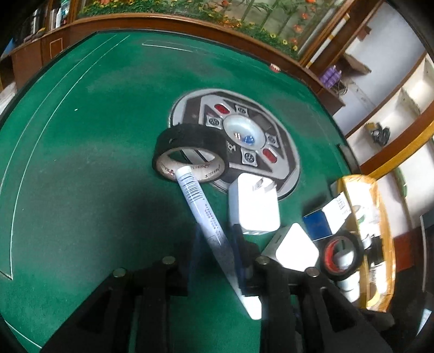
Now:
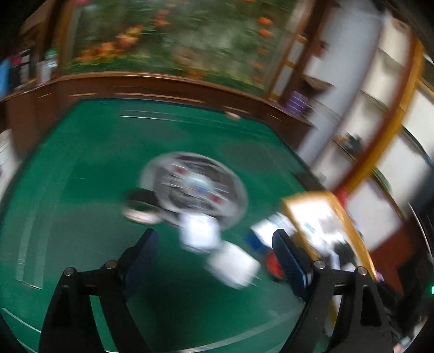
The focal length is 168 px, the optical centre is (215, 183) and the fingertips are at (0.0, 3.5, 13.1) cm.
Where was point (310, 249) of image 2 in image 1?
[358, 239]
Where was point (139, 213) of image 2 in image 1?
[171, 164]
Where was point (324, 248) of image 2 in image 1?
[365, 240]
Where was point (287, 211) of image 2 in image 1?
[345, 191]
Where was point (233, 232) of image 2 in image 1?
[288, 204]
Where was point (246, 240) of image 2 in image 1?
[305, 220]
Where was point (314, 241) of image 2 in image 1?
[361, 230]
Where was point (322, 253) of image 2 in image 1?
[364, 246]
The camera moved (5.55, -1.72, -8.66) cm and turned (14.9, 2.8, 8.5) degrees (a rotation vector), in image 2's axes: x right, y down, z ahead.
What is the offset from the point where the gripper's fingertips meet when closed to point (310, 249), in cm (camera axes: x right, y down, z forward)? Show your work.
Match in image 1: (358, 239)
Lens distortion: too large to triangulate
Depth by eye ≈ 23.2 cm
Right of the camera ≈ 16.0 cm
Down from the camera ≈ 11.1 cm
From the fingertips = (right, down, depth) − fingertips = (16.0, 11.1, 23.2) − (0.0, 3.5, 13.1) = (16.0, 7.6, 10.1) cm
If I closed now, would that point be between the fingertips? no
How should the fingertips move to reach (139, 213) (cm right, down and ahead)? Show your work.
Match in image 1: (171, 164)
Lens distortion: too large to triangulate
Depth by eye ≈ 21.7 cm
Right of the camera ≈ -10.7 cm
Down from the camera ≈ 4.2 cm
From the fingertips = (right, down, depth) − fingertips = (-10.7, 4.2, 21.7) − (0.0, 3.5, 13.1) = (-10.7, 0.7, 8.6) cm
If I closed now, would that point be between the fingertips? no
